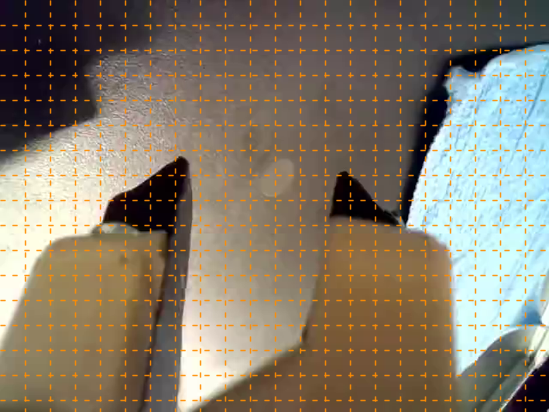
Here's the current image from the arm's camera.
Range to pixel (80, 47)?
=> Around 76 mm.
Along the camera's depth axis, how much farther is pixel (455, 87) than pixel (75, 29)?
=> Around 73 mm.
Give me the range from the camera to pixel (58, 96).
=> Around 77 mm.
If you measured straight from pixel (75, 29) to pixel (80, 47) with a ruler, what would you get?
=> Around 3 mm.
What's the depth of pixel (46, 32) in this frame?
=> Around 72 mm.
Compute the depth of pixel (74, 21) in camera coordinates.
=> Around 73 mm.
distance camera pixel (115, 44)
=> Around 78 mm.
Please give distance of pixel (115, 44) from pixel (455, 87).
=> Around 113 mm.
